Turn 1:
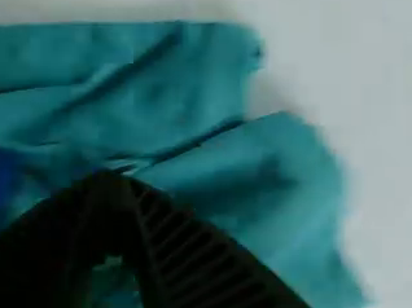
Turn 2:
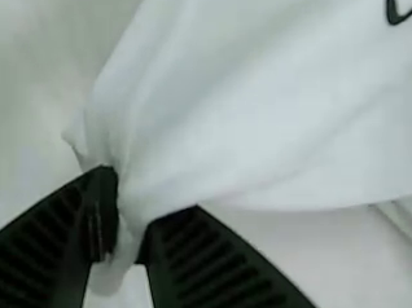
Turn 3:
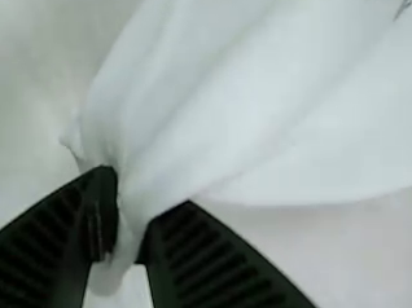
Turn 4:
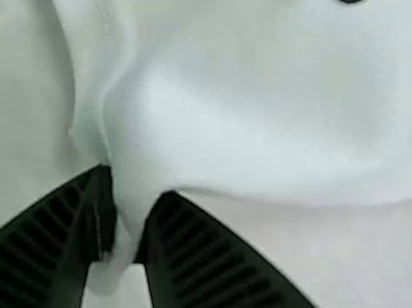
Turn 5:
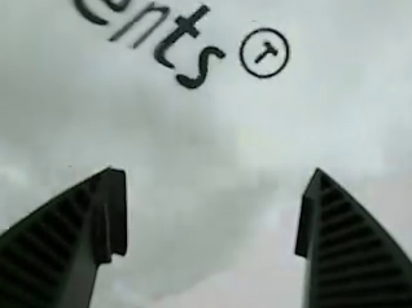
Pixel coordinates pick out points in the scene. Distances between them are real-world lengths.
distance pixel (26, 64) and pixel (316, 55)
7.9 cm

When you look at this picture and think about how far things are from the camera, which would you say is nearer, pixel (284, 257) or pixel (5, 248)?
Pixel (5, 248)

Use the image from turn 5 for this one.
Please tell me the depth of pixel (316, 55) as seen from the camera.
16.4 cm

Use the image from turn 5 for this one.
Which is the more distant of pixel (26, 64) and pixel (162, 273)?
Pixel (162, 273)

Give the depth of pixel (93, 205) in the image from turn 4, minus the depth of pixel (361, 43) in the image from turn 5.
-4.2 cm

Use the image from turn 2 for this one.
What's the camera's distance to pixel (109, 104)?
14.5 cm

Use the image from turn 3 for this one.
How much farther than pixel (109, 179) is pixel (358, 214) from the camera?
7.2 cm

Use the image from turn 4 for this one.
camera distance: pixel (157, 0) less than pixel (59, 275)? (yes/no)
No

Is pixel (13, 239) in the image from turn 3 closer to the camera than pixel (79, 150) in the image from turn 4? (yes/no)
Yes

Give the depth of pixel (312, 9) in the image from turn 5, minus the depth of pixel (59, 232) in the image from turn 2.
4.5 cm

